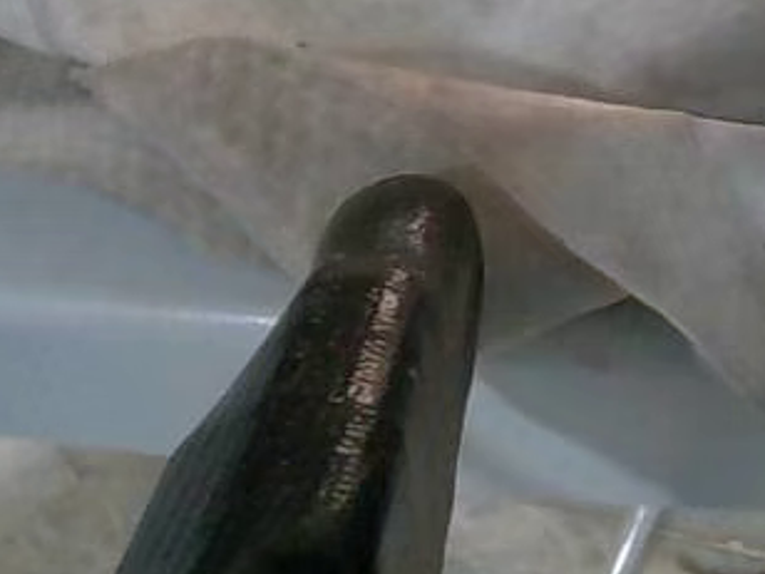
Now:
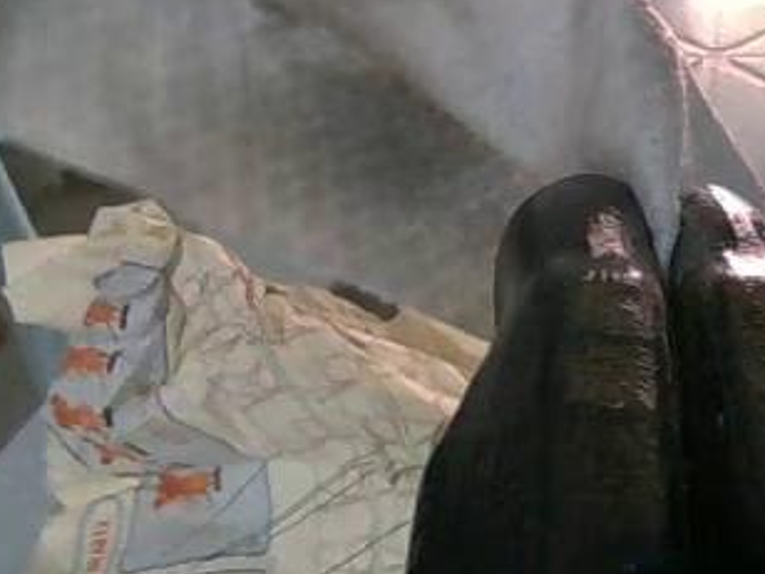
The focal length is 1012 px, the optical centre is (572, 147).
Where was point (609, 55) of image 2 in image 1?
moved
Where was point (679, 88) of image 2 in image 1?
moved
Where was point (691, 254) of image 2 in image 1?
on the gripper
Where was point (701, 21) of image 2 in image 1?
out of view
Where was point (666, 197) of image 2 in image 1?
moved
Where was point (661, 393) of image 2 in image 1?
on the gripper
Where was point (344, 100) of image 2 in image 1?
out of view
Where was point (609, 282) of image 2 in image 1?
on the gripper
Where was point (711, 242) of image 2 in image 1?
on the gripper
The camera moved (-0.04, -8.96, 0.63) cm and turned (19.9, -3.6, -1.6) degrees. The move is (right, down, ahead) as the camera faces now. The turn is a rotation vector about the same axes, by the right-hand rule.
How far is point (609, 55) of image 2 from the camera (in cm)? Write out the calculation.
Match in image 1: it moved, so can't triangulate
Estimated depth ~ 9.8 cm
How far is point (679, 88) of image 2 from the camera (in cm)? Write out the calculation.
Match in image 1: it moved, so can't triangulate
Estimated depth ~ 9.5 cm
